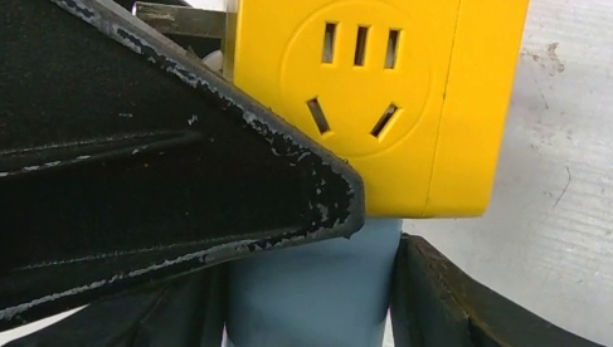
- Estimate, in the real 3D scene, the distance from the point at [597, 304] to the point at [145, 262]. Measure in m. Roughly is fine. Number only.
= 0.21
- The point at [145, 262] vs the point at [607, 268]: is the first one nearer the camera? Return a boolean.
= true
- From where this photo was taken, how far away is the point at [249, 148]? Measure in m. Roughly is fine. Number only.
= 0.10
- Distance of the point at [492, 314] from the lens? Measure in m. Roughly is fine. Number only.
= 0.09
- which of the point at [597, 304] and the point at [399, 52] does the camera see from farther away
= point at [597, 304]
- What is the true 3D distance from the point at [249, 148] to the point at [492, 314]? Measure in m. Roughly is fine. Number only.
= 0.05
